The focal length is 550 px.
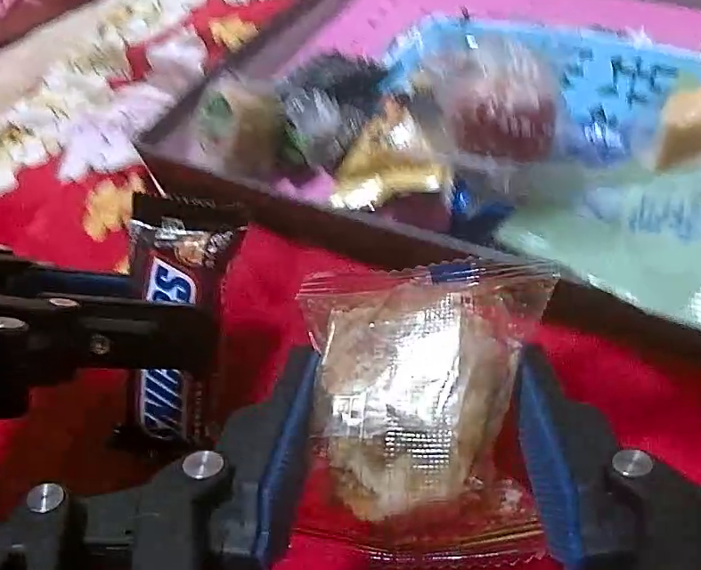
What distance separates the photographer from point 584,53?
9.03 inches

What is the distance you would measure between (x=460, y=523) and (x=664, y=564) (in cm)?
4.6

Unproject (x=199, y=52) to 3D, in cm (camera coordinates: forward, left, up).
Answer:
(32.4, 10.2, 14.8)

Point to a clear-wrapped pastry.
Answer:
(413, 397)

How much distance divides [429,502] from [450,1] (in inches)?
11.56

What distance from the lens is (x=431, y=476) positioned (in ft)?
0.312

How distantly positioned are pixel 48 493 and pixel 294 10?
29.0 centimetres

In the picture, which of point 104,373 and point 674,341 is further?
point 104,373

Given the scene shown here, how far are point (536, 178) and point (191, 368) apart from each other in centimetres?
11.1

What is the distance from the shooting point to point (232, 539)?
0.237 ft

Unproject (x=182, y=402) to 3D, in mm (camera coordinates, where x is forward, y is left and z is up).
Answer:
(160, 52, -36)

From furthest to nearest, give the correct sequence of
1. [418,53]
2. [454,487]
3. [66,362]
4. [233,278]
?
[418,53], [233,278], [66,362], [454,487]

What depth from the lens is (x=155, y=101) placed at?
340 millimetres

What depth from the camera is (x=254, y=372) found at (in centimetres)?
17.5

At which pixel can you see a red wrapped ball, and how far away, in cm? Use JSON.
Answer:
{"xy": [507, 117], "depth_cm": 13.6}

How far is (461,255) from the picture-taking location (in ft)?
0.485

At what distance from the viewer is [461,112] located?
0.146m

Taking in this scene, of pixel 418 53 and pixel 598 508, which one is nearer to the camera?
pixel 598 508

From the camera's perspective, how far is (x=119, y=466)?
0.172 meters
